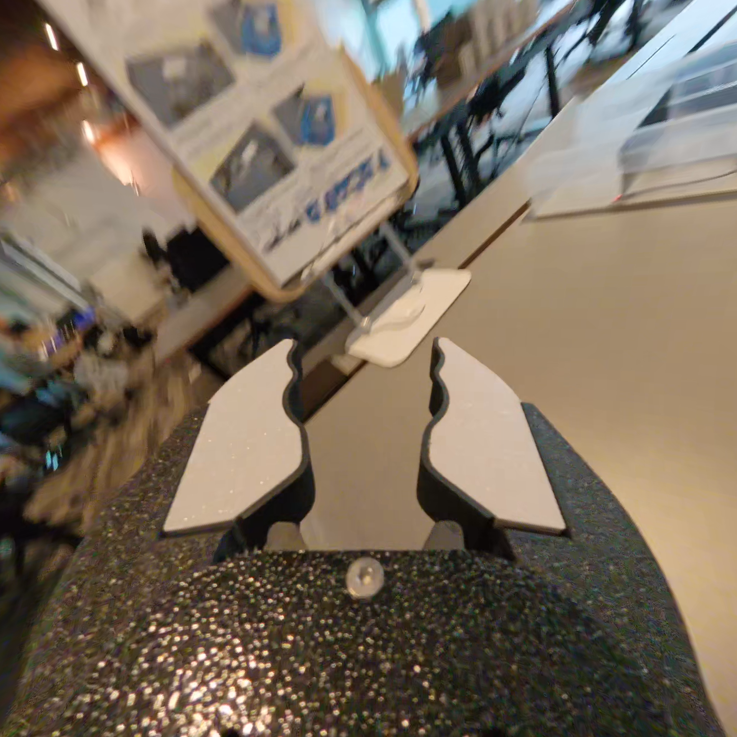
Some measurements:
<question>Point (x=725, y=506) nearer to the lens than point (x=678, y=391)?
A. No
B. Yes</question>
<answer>B. Yes</answer>
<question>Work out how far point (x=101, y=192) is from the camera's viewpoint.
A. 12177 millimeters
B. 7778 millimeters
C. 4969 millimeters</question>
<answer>C. 4969 millimeters</answer>
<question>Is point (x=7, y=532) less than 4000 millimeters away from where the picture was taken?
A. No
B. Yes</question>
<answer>B. Yes</answer>
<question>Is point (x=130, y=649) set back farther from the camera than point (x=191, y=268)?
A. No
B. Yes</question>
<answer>A. No</answer>
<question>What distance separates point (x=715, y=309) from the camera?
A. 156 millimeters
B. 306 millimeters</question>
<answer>B. 306 millimeters</answer>
